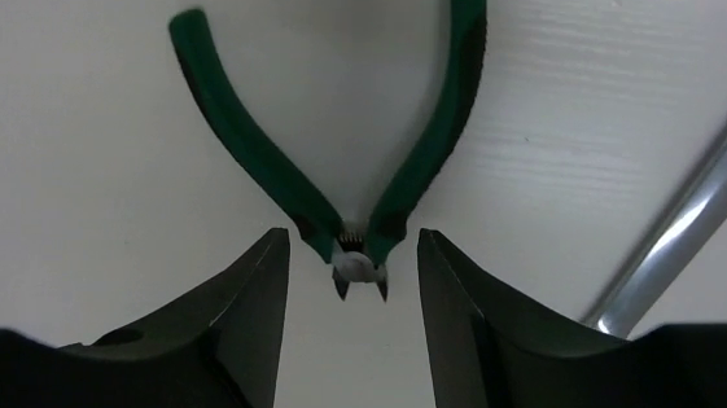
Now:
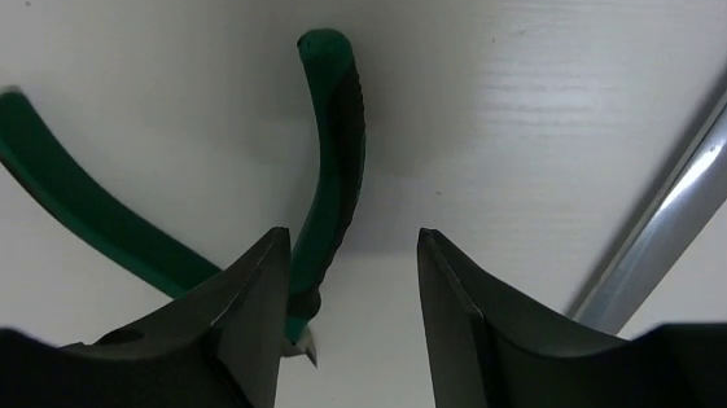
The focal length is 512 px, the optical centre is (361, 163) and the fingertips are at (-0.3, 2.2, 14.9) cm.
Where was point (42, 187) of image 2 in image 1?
[206, 90]
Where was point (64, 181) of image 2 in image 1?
[220, 91]
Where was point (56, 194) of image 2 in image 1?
[215, 99]
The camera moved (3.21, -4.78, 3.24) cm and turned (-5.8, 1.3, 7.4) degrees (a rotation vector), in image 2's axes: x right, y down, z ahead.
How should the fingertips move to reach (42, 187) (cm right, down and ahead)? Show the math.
Same point in image 1: (206, 90)
Lens distortion: small
Without the rotation = (206, 90) rotated by (5.8, -1.3, -7.4) degrees = (179, 58)
Shift in x = 179 - 42 = 137 px
Pixels from centre = 179 - 361 = -182 px
Depth = (focal length × move right - pixels from centre × move ahead) / shift = (512 × 3.21 - (-182) × 3.24) / 137 = (1643.52 - (-589.68)) / 137 = 2233.2 / 137 = 16.3 cm
Right of the camera = (x - centre x) × depth / focal length = (42 - 361) × 16.3 / 512 = -10.2 cm
Down from the camera = (y - centre y) × depth / focal length = (187 - 163) × 16.3 / 512 = 0.8 cm
From the fingertips = (right, down, depth) - fingertips = (-10.2, 0.8, 16.3) - (-0.3, 2.2, 14.9) = (-9.9, -1.4, 1.4) cm
Between the fingers? no
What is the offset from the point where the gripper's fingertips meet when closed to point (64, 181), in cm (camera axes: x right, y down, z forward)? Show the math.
Same point in image 1: (220, 91)
Lens distortion: small
Without the rotation = (220, 91) rotated by (5.8, -1.3, -7.4) degrees = (193, 57)
Shift in x = 193 - 64 = 129 px
Pixels from centre = 193 - 361 = -168 px
Depth = (focal length × move right - pixels from centre × move ahead) / shift = (512 × 3.21 - (-168) × 3.24) / 129 = (1643.52 - (-544.32)) / 129 = 2187.84 / 129 = 17.0 cm
Right of the camera ≈ -10.1 cm
Down from the camera ≈ 0.6 cm
From the fingertips = (right, down, depth) - fingertips = (-10.1, 0.6, 17.0) - (-0.3, 2.2, 14.9) = (-9.8, -1.6, 2.1) cm
Between the fingers? no
